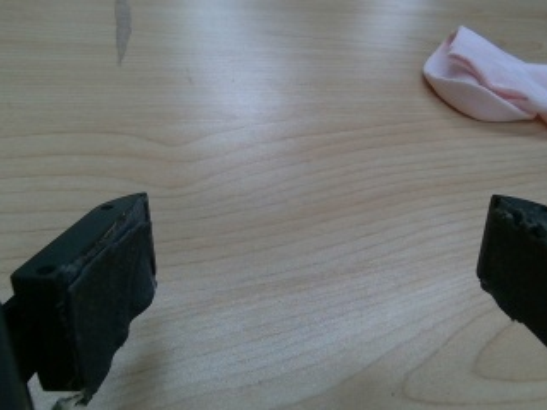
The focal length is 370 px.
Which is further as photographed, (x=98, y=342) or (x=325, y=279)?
(x=325, y=279)

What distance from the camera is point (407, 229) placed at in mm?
155

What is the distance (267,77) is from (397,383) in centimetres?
16.6

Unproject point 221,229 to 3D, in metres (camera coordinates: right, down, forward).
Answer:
(-0.019, 0.009, 0.139)

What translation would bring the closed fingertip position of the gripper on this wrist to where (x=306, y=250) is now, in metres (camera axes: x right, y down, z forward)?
(0.001, 0.009, 0.026)

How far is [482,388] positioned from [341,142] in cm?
11.7

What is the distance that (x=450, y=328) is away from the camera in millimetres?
128

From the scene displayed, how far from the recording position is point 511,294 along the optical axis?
82 millimetres

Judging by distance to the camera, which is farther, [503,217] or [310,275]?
[310,275]

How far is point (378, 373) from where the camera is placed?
114 mm

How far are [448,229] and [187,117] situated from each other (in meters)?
0.129

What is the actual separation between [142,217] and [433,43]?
0.922 feet

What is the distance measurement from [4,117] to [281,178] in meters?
0.120

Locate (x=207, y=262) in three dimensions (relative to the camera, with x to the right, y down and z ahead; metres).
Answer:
(-0.023, 0.020, 0.129)

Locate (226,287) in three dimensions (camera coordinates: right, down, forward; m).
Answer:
(-0.016, 0.028, 0.124)

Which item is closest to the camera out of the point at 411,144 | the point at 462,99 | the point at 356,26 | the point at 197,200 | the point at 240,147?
the point at 197,200

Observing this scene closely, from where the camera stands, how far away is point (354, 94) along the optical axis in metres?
0.216

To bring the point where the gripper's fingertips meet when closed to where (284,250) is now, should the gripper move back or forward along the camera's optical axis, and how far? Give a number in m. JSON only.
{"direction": "forward", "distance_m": 0.024}

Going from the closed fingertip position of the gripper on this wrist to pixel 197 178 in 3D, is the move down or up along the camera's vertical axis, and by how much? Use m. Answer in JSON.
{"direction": "up", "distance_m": 0.018}

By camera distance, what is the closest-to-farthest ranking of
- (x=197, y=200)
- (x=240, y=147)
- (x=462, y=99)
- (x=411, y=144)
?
(x=197, y=200)
(x=240, y=147)
(x=411, y=144)
(x=462, y=99)

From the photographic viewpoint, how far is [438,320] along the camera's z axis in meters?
0.130

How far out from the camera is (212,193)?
0.489 feet

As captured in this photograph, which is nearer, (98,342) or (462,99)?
(98,342)

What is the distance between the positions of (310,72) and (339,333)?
16.0 centimetres

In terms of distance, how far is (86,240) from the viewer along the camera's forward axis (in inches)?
2.77

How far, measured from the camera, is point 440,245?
0.152 m

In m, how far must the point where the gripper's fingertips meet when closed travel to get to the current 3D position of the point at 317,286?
0.027
